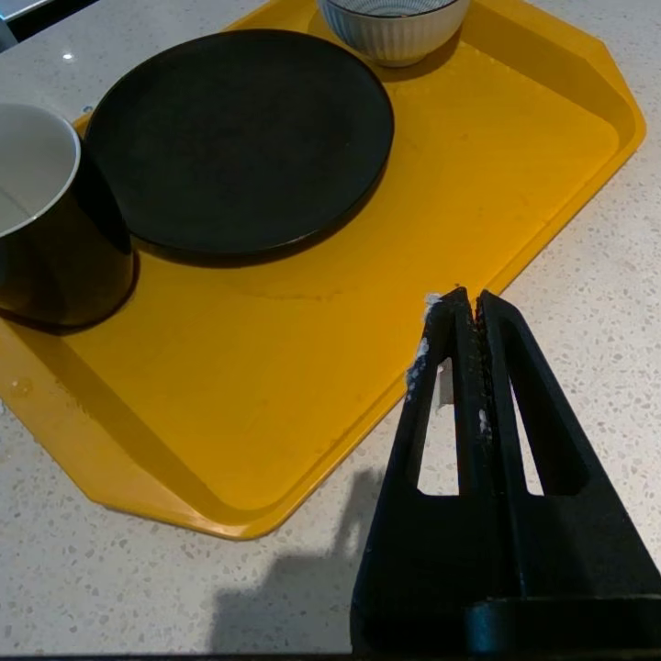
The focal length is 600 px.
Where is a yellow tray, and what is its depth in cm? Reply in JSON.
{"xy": [564, 84], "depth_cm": 43.0}
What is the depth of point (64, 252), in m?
0.28
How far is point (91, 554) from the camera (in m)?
0.28
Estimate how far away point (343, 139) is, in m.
0.40
